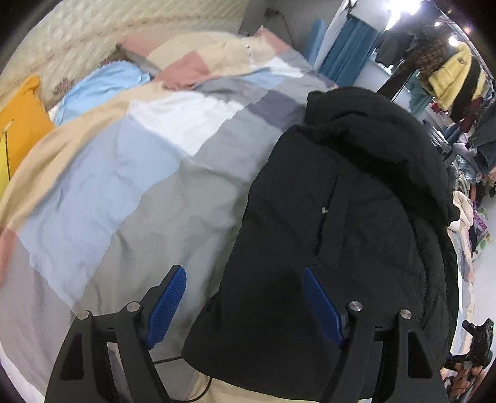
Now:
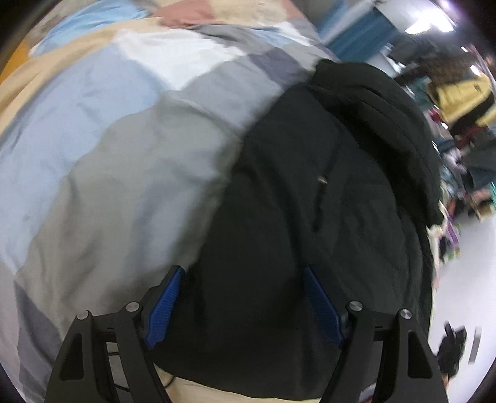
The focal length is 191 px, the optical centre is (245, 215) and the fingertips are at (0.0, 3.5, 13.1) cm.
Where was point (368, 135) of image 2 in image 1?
[363, 157]
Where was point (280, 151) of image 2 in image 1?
[280, 195]
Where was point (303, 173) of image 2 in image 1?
[303, 208]
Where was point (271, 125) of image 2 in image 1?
[269, 172]
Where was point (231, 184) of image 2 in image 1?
[241, 228]
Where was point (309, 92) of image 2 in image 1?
[300, 133]
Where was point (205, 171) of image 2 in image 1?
[226, 221]
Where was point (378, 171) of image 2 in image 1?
[381, 188]
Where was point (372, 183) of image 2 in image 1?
[374, 201]
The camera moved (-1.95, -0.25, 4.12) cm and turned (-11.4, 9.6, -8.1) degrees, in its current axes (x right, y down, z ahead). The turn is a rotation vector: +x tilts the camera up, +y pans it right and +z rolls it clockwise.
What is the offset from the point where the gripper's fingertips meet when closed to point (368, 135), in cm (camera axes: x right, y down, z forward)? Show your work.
Match in image 1: (363, 157)
Lens distortion: too large to triangulate
Depth ≈ 21.3 cm
Right of the camera ≈ 17.5 cm
Down from the camera ≈ -11.4 cm
From the fingertips = (right, down, depth) - fingertips = (17.5, -11.4, 21.3) - (0.0, 3.5, 13.1) = (17.5, -14.9, 8.2) cm
Would the fingertips close on that exact spot? no
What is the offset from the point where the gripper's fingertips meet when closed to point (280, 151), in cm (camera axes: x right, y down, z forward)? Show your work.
Match in image 1: (280, 195)
Lens distortion: small
With the camera's turn undone = (280, 195) rotated by (11.4, -9.6, 8.1) degrees = (254, 159)
Disparity in x = 254 - 280 = -26 px
Pixels from centre = 254 - 245 = 9 px
Depth = (focal length * move right - pixels from centre * move ahead) / disparity = (191 * (-1.95) - 9 * 4.12) / (-26) = (-372.45 - 37.08) / (-26) = -409.53 / (-26) = 15.8 cm
Right of the camera ≈ 3.0 cm
Down from the camera ≈ -5.6 cm
From the fingertips = (right, down, depth) - fingertips = (3.0, -5.6, 15.8) - (0.0, 3.5, 13.1) = (3.0, -9.1, 2.7) cm
Would the fingertips close on that exact spot? no
